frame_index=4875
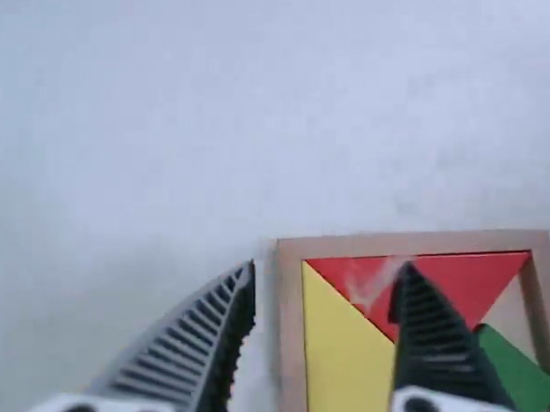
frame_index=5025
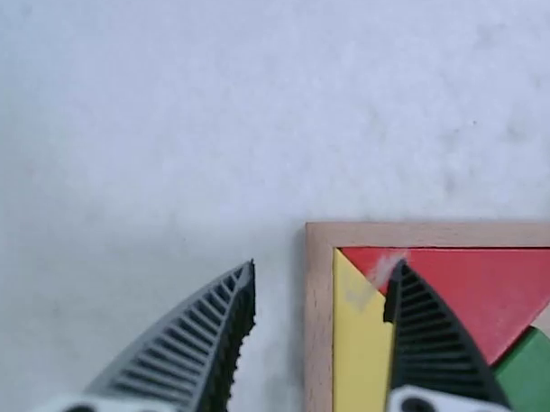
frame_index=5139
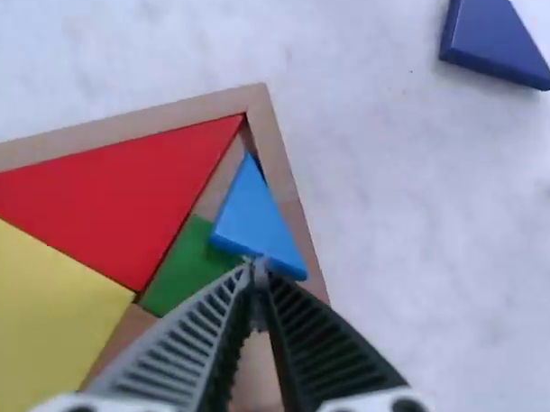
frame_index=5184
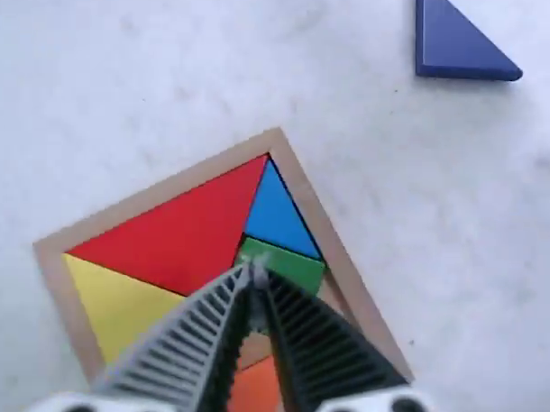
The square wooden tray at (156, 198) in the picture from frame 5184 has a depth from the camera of 174 millimeters.
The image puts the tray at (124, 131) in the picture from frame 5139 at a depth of 133 millimeters.
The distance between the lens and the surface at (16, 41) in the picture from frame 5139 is 139 millimeters.
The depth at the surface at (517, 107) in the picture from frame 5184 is 185 millimeters.
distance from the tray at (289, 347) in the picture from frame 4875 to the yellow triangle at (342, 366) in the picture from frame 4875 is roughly 21 millimeters
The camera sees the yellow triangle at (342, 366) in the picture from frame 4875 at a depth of 159 millimeters.
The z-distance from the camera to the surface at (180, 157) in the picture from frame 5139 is 134 millimeters.
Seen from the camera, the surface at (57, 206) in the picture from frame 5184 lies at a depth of 183 millimeters.
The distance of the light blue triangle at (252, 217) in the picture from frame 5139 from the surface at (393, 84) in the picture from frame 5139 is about 75 millimeters.
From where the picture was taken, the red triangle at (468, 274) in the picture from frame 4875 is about 169 millimeters away.
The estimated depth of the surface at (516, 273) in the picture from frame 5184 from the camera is 173 millimeters.
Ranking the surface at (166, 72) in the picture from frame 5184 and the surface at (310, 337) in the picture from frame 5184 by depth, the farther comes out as the surface at (166, 72) in the picture from frame 5184.
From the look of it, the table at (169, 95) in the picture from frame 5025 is 166 millimeters from the camera.
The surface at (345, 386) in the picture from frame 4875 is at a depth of 157 millimeters.
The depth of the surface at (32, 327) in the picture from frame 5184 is 176 millimeters.
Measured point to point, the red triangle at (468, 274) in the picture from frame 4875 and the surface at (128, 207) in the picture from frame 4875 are 151 millimeters apart.
